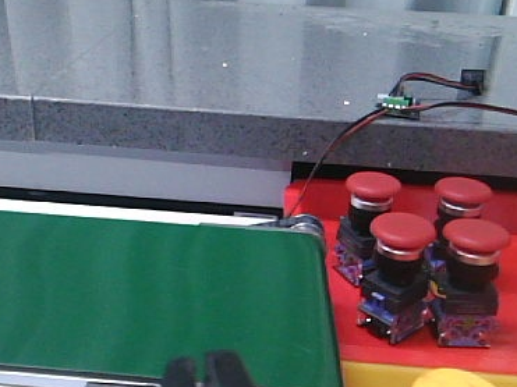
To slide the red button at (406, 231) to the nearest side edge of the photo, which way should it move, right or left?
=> right
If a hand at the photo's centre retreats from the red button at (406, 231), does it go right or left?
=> left
